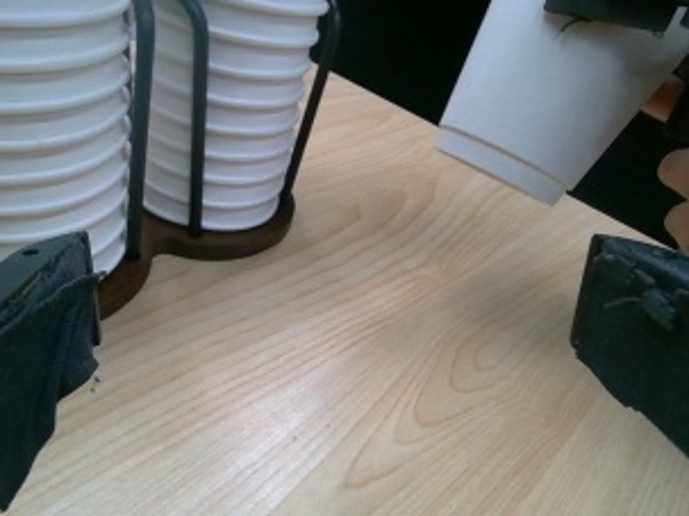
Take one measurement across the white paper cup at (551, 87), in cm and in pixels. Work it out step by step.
Physical size: about 6.5 cm
Endpoints: (472, 53), (629, 121)
Size in pixels = sqrt((629 - 472)^2 + (121 - 53)^2) = 171 px
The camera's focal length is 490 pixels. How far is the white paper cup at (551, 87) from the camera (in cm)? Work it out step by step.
Distance = focal length * physical size / size in pixels = 490 * 6.5 / 171 = 18.6 cm
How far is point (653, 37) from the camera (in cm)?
17.0
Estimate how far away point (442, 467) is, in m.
0.192
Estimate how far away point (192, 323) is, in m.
0.227
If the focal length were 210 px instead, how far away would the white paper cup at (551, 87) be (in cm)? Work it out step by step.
Distance = focal length * physical size / size in pixels = 210 * 6.5 / 171 = 8.0 cm
